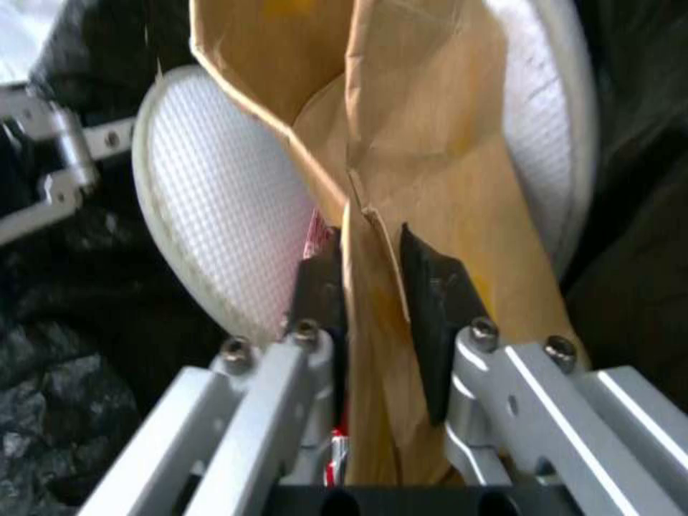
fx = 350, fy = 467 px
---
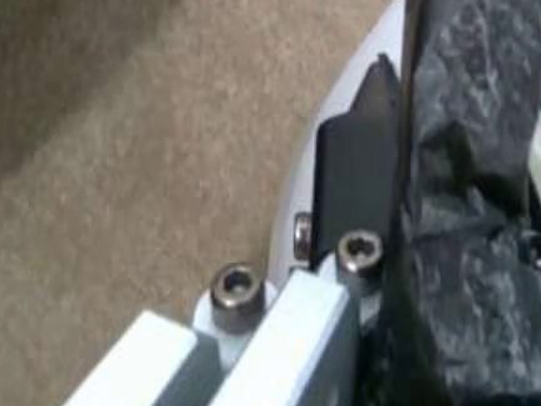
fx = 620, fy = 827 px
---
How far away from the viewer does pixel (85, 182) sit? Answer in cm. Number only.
45.6
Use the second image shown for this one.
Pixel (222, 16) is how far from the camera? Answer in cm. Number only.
52.0
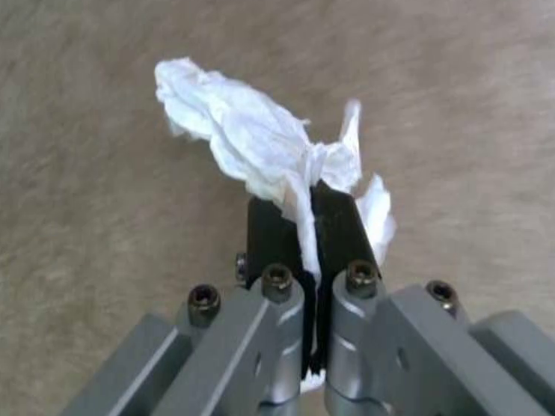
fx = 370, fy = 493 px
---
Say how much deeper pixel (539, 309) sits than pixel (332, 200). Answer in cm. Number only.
2.7
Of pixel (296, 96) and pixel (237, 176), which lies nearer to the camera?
pixel (237, 176)
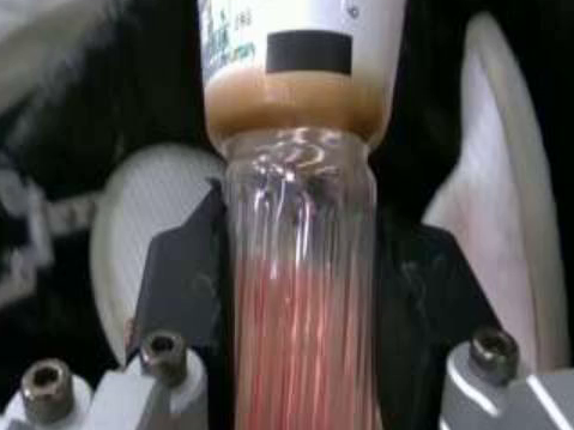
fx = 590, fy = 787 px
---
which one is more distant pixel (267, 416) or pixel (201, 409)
pixel (267, 416)
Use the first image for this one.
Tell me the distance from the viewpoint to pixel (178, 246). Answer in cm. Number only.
16.8
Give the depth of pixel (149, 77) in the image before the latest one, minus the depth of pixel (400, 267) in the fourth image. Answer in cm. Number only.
4.5
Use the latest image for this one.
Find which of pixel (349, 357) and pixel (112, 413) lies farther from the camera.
pixel (349, 357)
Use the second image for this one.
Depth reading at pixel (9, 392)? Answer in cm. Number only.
40.9
